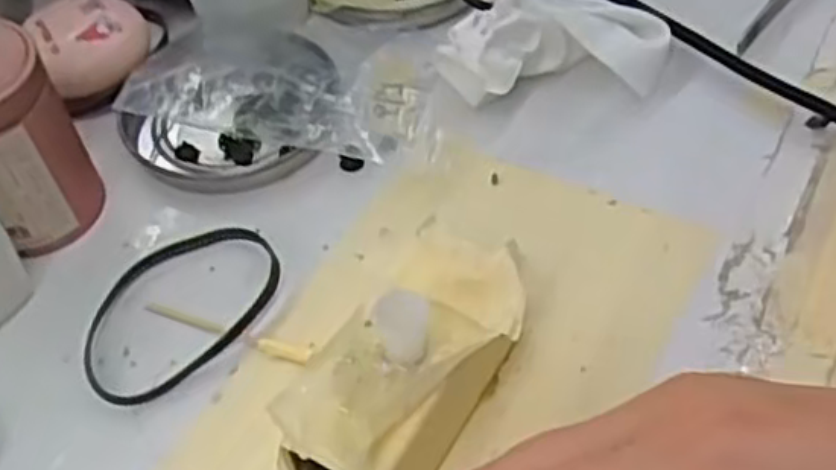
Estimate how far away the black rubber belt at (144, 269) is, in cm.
31.5
